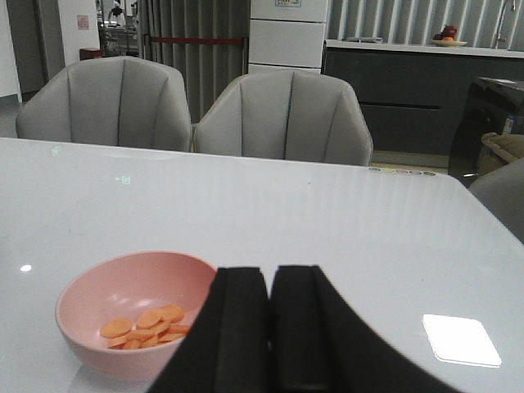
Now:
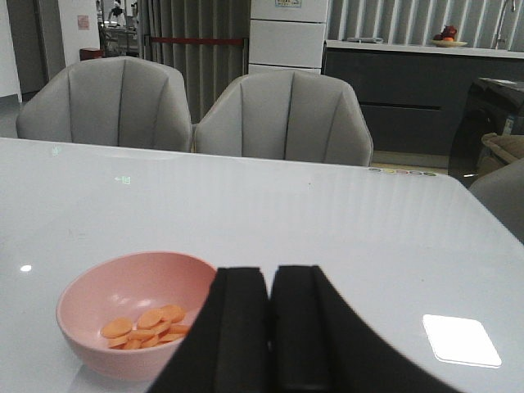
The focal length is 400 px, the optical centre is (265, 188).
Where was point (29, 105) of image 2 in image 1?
[29, 104]
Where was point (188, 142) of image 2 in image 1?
[188, 142]
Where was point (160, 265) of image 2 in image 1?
[160, 265]
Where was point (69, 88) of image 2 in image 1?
[68, 88]
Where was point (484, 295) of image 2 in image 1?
[484, 295]
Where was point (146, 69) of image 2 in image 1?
[145, 68]
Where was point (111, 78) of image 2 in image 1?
[111, 77]
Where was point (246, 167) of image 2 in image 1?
[245, 167]
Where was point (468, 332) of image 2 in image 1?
[469, 331]
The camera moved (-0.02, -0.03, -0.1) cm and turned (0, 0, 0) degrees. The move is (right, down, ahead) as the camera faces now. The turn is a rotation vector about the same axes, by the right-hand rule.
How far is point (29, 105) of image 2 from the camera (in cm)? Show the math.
Match in image 1: (29, 104)
Lens distortion: small
Without the rotation = (29, 104) rotated by (0, 0, 0) degrees = (29, 104)
Shift in y = 104 - 105 = -1 px, too small to triangulate
Estimated depth ~ 107.6 cm
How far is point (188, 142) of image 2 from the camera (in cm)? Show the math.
Match in image 1: (188, 142)
Lens distortion: small
Without the rotation = (188, 142) rotated by (0, 0, 0) degrees = (188, 142)
Shift in x = 188 - 188 = 0 px, too small to triangulate
Estimated depth ~ 106.3 cm
